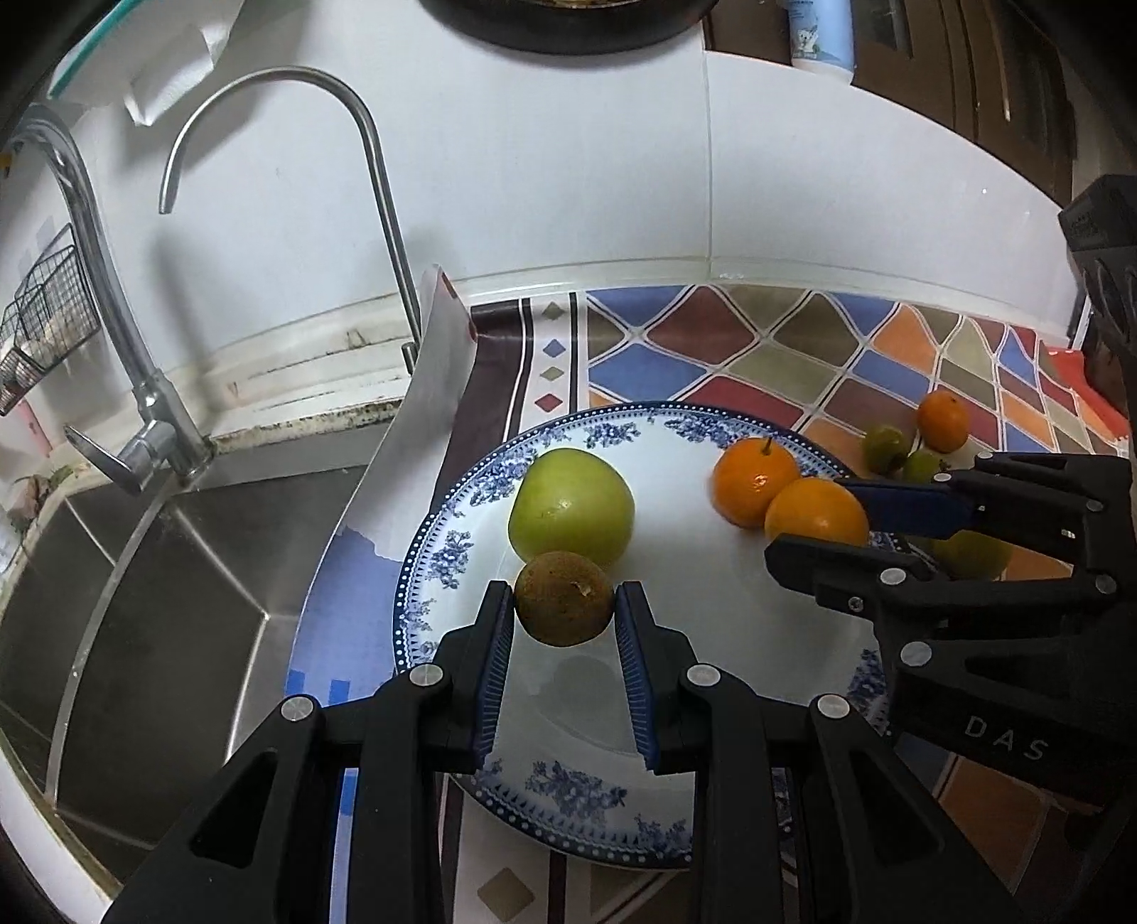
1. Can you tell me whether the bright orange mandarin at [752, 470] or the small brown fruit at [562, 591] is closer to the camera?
the small brown fruit
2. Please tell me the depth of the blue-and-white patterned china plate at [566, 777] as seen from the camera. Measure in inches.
4.4 inches
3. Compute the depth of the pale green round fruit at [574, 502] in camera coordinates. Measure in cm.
15.0 centimetres
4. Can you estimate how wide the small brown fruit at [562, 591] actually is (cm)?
2.6 centimetres
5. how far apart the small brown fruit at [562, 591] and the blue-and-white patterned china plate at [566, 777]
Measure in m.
0.062 metres
